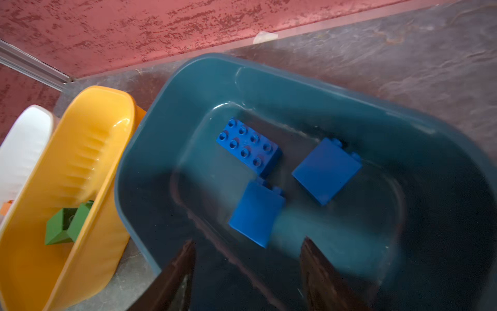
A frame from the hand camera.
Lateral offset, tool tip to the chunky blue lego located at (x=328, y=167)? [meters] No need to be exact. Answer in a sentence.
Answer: The lateral shift required before the jaws line up with the chunky blue lego located at (x=328, y=167) is 0.06 m to the right.
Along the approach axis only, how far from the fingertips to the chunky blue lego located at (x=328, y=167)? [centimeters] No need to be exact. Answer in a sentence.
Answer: The approach depth from the fingertips to the chunky blue lego located at (x=328, y=167) is about 5 cm.
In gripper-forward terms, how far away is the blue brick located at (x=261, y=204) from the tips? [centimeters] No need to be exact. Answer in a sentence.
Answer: Moving straight along its axis, the tool tip reaches the level of the blue brick located at (x=261, y=204) after 5 cm.
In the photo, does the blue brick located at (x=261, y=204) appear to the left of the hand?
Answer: Nope
